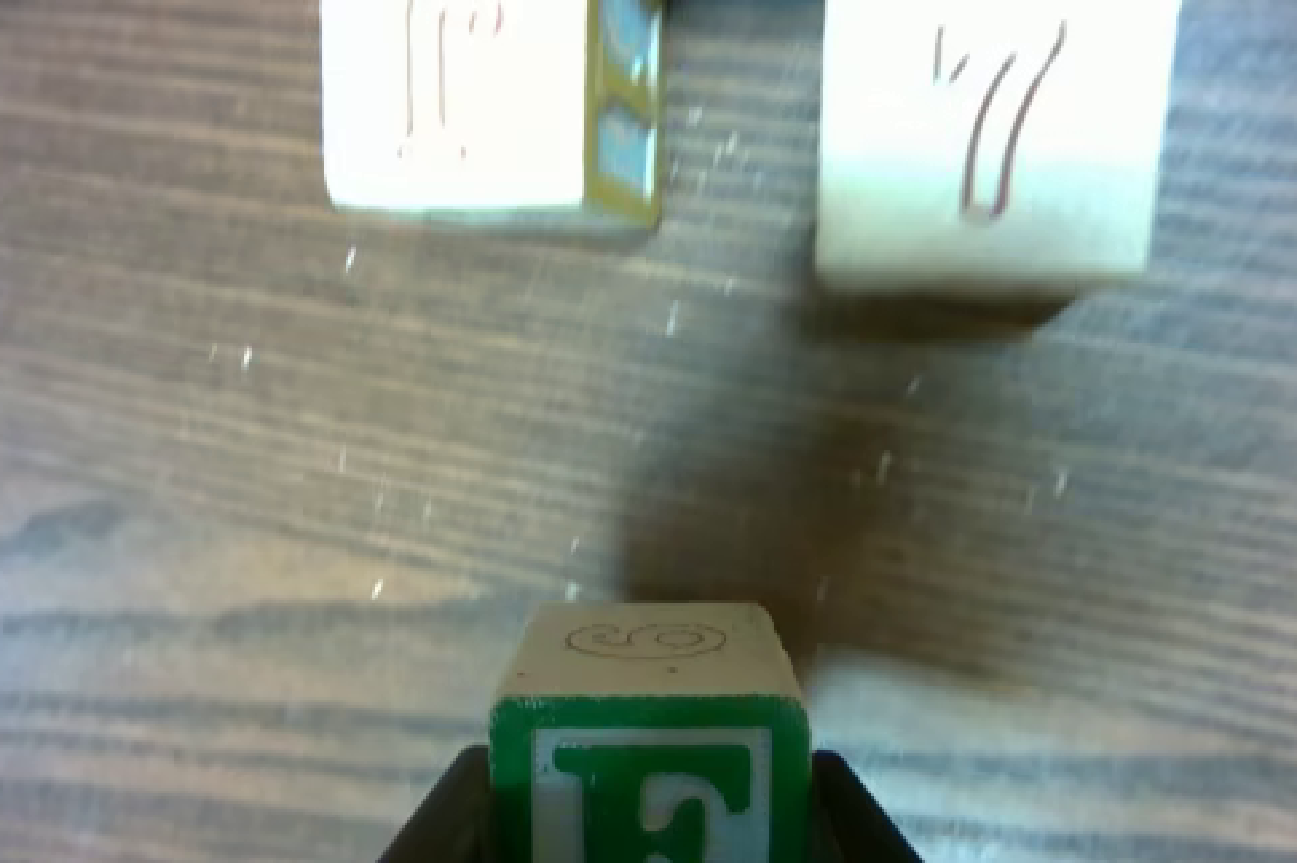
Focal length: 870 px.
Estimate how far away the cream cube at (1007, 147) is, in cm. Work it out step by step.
Actual size ≈ 3.0 cm
Endpoints: (821, 147), (1161, 147)
Size in pixels = 1161 - 821 = 340 px
Depth = focal length · actual size / size in pixels = 870 · 3.0 / 340 = 7.7 cm
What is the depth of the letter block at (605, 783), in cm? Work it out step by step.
Actual size ≈ 2.9 cm
Endpoints: (494, 783), (807, 783)
Size in pixels = 807 - 494 = 313 px
Depth = focal length · actual size / size in pixels = 870 · 2.9 / 313 = 8.1 cm
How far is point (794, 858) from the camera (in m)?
0.08
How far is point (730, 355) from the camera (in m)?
0.12
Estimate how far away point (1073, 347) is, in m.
0.11
